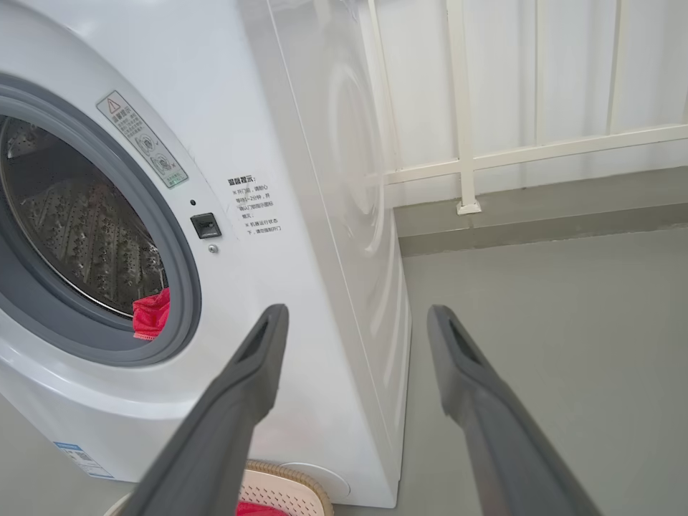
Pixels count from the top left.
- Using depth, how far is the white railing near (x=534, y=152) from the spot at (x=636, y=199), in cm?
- 31.9 cm
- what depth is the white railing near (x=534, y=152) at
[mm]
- 971 mm
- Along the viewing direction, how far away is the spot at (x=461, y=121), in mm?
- 954 mm
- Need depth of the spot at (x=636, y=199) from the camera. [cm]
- 95.9 cm
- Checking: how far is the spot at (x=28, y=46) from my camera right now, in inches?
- 9.8 in
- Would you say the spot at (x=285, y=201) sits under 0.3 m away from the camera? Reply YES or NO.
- YES
